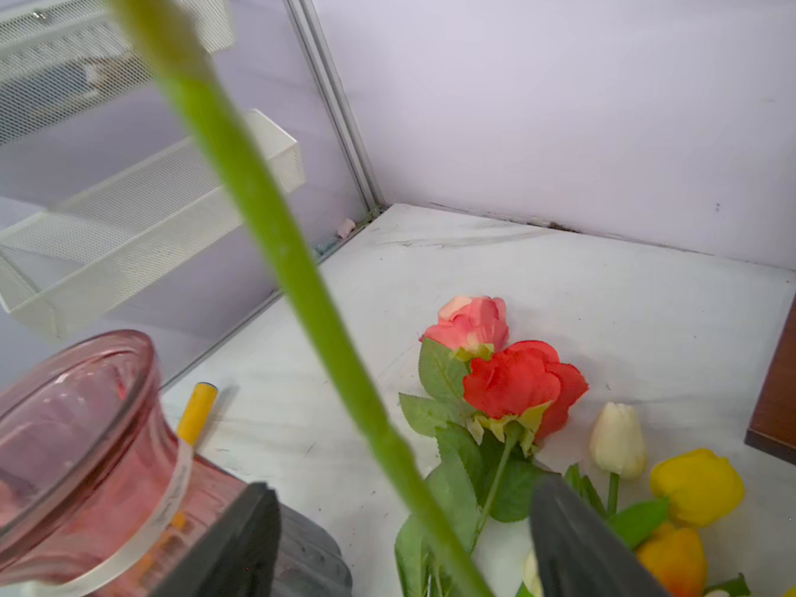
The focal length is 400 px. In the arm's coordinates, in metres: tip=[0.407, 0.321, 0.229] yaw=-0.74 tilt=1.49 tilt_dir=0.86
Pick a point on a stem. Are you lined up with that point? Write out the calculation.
Stem: pixel (156, 25)
Where the gripper would land if lowered vertically: (403, 500)
Gap right in the image ≈ 0.002 m
Gap up in the image ≈ -0.004 m
Image right, in the arm's axes = (cos(yaw), sin(yaw)) = (cos(-0.74), sin(-0.74)) = (0.738, -0.674)
Image up, in the arm's axes = (-sin(yaw), cos(yaw)) = (0.674, 0.738)
Move = gap right · image right + gap up · image up = 0.002 · (0.738, -0.674) + (-0.004) · (0.674, 0.738) = (-0.001, -0.004) m
New position = tip + move = (0.407, 0.321) + (-0.001, -0.004) = (0.406, 0.317) m
Distance to move = √((-0.001)² + (-0.004)²) = 0.004 m
Lined up (within 0.02 m)? 0.004 < 0.02, so yes
